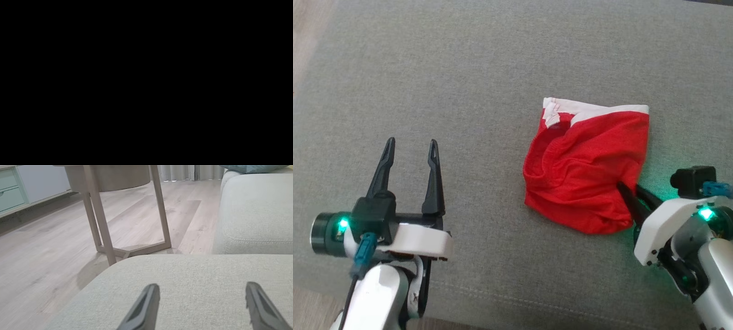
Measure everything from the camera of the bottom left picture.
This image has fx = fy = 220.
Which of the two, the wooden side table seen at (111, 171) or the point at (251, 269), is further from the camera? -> wooden side table seen at (111, 171)
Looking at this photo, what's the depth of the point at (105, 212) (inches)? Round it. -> 93
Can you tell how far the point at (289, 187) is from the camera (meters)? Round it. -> 0.92
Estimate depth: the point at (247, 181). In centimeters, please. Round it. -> 116
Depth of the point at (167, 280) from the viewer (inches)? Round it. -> 15
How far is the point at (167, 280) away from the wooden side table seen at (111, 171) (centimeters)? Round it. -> 72
